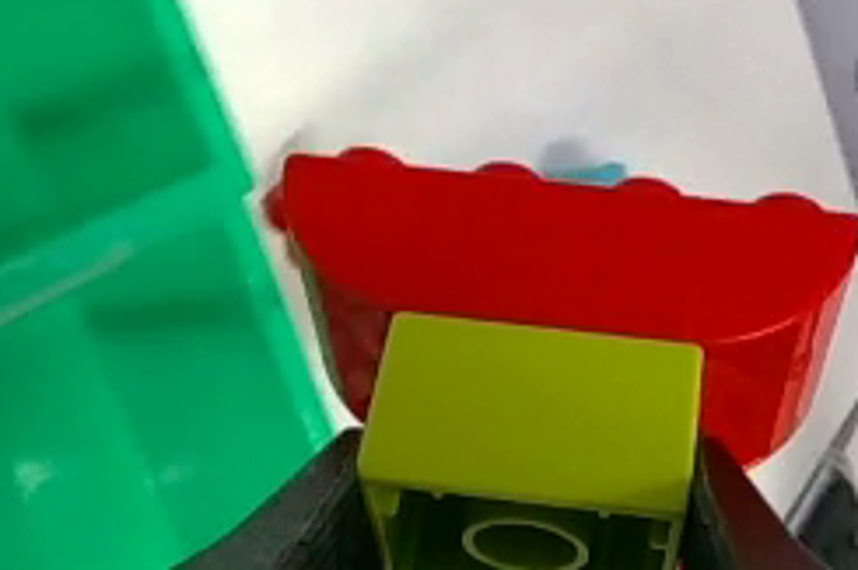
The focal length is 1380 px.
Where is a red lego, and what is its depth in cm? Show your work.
Location: (506, 246)
Opposite edges: (304, 275), (826, 336)
Span in pixels = sqrt((826 - 304)**2 + (336 - 275)**2) = 526 px
Actual span ~ 5.5 cm
Distance = focal length * actual span / span in pixels = 1380 * 5.5 / 526 = 14.4 cm
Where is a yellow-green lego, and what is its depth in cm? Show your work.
Location: (530, 456)
Opposite edges: (363, 452), (686, 493)
Span in pixels = sqrt((686 - 363)**2 + (493 - 452)**2) = 326 px
Actual span ~ 3.0 cm
Distance = focal length * actual span / span in pixels = 1380 * 3.0 / 326 = 12.7 cm
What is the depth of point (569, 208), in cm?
14.5
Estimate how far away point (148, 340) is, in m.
0.390
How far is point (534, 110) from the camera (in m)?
0.595
